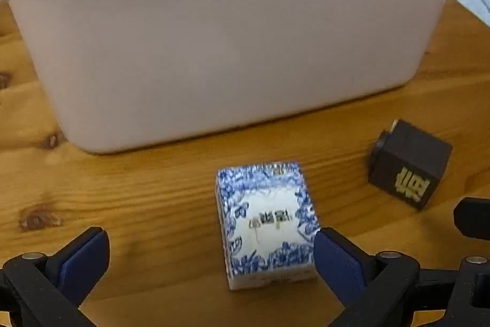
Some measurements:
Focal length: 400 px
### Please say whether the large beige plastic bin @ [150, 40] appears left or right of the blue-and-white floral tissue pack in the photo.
Left

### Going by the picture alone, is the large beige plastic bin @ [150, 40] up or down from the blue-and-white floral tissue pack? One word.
Up

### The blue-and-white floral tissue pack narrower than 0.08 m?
Yes

